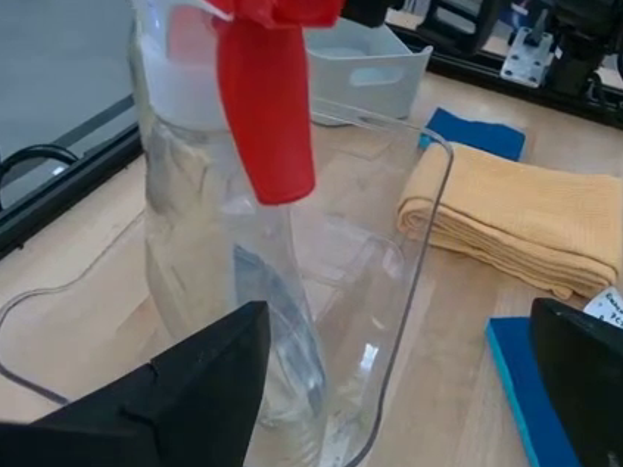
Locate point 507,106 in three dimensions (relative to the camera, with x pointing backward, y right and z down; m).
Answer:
(-0.578, 0.246, -0.159)

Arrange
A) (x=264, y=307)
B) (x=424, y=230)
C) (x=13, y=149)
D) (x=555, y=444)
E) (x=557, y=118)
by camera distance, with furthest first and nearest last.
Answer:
(x=13, y=149)
(x=557, y=118)
(x=424, y=230)
(x=555, y=444)
(x=264, y=307)

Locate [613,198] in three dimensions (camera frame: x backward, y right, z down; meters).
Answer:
(-0.394, 0.265, -0.031)

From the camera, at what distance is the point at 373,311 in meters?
0.352

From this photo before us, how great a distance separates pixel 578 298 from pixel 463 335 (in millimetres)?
109

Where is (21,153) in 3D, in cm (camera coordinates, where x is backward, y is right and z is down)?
(-134.4, -77.7, -21.4)

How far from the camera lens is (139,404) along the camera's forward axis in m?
0.064

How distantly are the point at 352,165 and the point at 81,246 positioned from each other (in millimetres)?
249

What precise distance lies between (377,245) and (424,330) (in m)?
0.089

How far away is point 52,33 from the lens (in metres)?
2.484

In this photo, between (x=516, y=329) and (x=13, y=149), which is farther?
(x=13, y=149)

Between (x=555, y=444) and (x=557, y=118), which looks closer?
(x=555, y=444)

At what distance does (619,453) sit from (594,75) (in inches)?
24.30

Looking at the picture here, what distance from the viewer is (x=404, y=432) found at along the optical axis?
0.948 feet

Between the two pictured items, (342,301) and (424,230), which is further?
(424,230)

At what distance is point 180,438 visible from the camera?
0.067 m

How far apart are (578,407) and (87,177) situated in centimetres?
42.4

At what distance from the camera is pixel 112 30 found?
255.0 cm

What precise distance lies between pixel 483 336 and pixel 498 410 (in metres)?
0.056

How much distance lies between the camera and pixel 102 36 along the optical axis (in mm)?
2500

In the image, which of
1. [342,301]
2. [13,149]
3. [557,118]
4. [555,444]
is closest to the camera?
[555,444]

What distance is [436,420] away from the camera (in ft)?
0.967

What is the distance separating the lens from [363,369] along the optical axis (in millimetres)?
319
